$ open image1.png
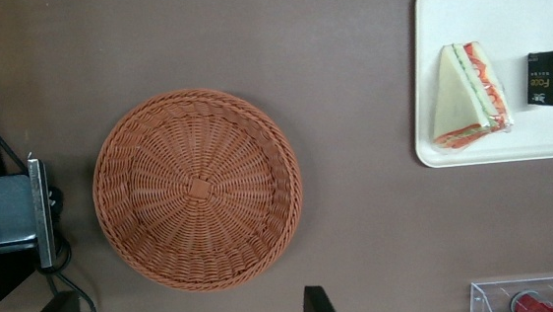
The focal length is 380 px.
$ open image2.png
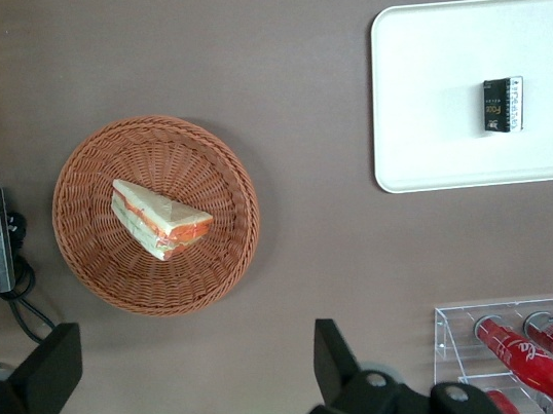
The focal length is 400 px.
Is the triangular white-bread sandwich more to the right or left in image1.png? Right
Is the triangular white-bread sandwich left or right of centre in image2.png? Left
